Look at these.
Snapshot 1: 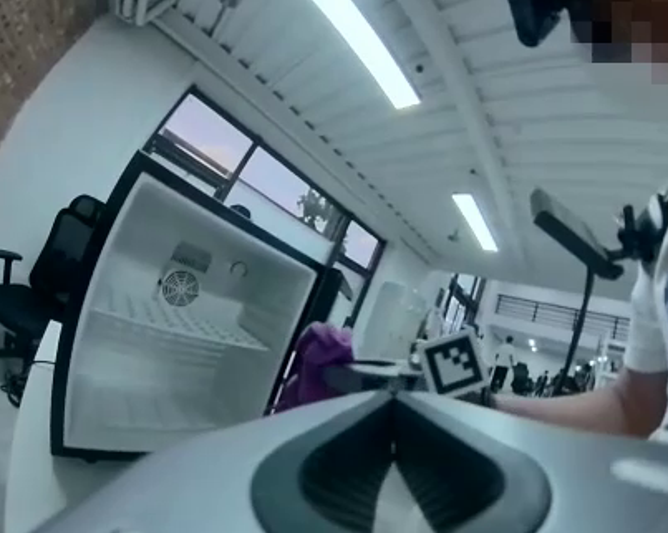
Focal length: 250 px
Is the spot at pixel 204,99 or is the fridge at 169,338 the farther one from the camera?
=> The spot at pixel 204,99.
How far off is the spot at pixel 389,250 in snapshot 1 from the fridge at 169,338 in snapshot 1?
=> Approximately 11.2 ft.
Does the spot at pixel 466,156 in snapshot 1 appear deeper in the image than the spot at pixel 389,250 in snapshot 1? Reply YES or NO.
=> NO.
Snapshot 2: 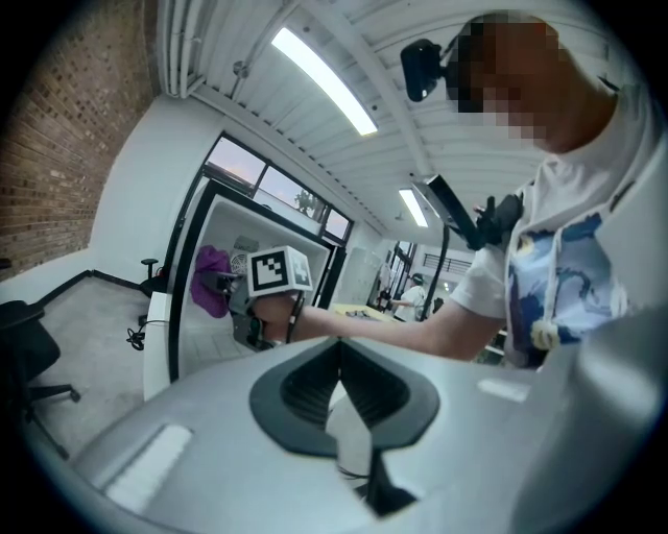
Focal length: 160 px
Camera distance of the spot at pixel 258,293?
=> Approximately 0.6 ft.
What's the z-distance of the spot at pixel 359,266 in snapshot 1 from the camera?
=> Approximately 11.7 ft.
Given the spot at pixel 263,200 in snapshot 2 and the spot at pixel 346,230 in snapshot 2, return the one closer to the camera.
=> The spot at pixel 263,200 in snapshot 2.
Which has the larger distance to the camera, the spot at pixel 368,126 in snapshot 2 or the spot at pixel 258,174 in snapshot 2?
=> The spot at pixel 258,174 in snapshot 2.
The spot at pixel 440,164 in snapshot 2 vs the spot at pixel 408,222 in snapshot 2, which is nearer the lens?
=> The spot at pixel 440,164 in snapshot 2.
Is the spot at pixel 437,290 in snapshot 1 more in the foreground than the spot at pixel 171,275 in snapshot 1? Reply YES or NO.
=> NO.
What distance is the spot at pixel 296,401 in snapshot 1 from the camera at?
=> Approximately 1.0 ft.
